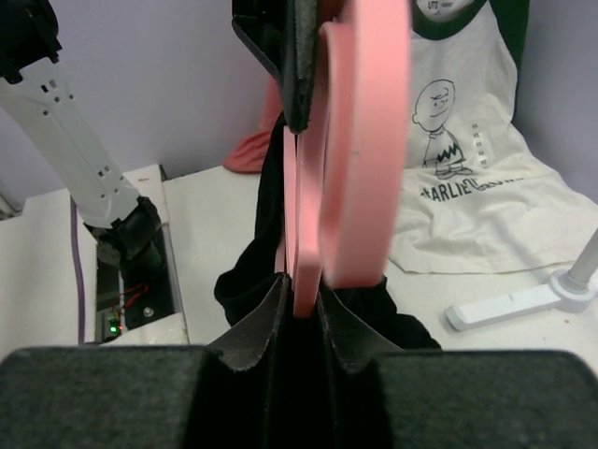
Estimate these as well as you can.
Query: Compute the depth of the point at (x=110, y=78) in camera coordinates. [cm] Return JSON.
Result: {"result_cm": 65.8}
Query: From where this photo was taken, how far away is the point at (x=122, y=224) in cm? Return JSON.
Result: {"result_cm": 47.6}
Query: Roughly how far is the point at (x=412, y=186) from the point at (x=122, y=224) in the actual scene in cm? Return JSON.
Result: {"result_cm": 48.2}
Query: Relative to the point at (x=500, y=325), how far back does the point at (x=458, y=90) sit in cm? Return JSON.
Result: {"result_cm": 17.2}
